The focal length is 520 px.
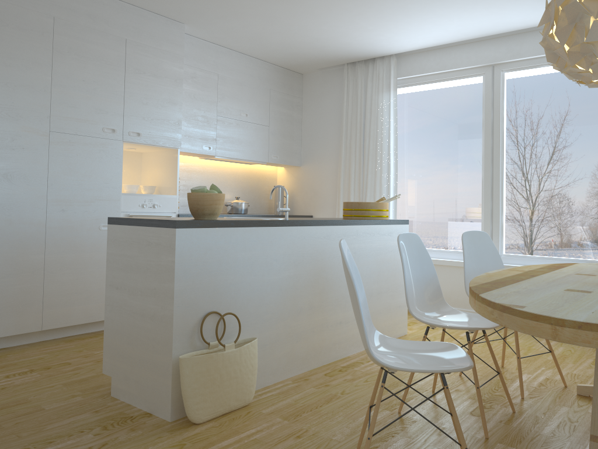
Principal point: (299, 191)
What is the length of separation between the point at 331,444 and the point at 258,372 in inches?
30.2

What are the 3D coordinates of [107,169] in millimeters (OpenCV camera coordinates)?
(-1542, -177, 4154)

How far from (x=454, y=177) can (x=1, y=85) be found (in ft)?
13.3

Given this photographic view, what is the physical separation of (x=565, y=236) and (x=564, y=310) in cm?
343

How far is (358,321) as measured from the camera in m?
1.88

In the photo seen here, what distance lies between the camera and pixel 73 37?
12.9ft

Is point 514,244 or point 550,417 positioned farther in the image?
point 514,244

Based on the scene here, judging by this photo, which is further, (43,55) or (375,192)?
(375,192)

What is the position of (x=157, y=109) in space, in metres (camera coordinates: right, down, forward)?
(-1.24, -0.72, 4.53)

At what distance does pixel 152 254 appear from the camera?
258 cm

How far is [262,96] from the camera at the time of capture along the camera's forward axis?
588 centimetres

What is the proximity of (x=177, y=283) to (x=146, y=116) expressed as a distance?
237 cm

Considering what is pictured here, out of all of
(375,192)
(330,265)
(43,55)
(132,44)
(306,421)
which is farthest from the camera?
(375,192)

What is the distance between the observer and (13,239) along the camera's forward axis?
11.8 ft

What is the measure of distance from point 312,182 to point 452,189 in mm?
1737

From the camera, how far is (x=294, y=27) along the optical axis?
481 cm

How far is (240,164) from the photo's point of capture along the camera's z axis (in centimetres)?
614

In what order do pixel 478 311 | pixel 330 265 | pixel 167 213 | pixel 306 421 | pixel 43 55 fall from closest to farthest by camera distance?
pixel 478 311, pixel 306 421, pixel 330 265, pixel 43 55, pixel 167 213

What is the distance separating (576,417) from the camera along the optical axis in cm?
259

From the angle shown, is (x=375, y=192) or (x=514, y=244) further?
(x=375, y=192)

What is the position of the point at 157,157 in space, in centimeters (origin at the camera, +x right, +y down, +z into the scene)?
(-135, -33, 492)

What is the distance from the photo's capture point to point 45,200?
3770 millimetres

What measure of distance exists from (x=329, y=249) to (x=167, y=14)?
8.55ft
